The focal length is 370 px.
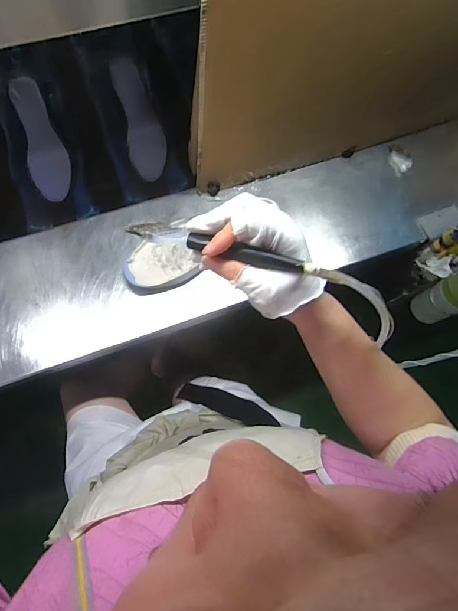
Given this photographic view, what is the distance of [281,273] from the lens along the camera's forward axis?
0.987 feet

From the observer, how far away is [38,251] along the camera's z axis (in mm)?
612

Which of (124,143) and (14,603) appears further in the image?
(124,143)

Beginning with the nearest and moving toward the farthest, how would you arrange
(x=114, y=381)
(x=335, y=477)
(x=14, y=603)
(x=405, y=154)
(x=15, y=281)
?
(x=14, y=603)
(x=335, y=477)
(x=15, y=281)
(x=405, y=154)
(x=114, y=381)

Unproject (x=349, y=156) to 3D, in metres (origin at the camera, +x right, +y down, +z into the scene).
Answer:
(0.241, -0.305, 0.772)

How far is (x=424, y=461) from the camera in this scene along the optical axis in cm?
31.9

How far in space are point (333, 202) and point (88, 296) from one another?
489 mm

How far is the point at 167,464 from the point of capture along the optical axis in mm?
316

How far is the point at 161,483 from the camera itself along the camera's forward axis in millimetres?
296

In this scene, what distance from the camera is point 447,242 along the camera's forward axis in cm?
69.9

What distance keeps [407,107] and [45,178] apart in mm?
752

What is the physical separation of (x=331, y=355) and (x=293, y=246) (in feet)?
0.402

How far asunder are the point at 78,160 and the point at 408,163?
651 mm

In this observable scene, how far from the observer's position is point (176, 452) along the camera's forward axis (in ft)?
1.084

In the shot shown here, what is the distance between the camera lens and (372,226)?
72.1 centimetres

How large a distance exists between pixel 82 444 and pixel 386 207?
72.0 centimetres

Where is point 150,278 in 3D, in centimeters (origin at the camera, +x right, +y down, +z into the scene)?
(-13.3, -4.6, 60.2)

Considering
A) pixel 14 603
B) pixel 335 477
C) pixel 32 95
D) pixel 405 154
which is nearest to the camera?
pixel 14 603

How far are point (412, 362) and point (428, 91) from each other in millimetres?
564

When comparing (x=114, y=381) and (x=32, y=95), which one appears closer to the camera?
(x=32, y=95)

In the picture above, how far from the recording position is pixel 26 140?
66.6cm

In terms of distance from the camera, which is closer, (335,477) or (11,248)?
(335,477)

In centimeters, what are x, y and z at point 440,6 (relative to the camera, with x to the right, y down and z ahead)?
(34.5, -49.4, 63.0)
